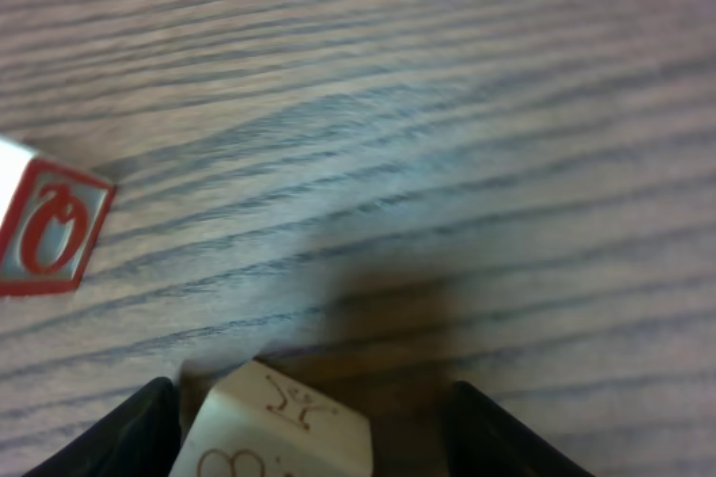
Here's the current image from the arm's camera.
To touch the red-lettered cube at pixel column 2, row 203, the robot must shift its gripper 5.8 centimeters left, 4.5 centimeters up and 0.3 centimeters forward.
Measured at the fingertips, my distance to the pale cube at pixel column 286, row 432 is 2.2 centimeters.
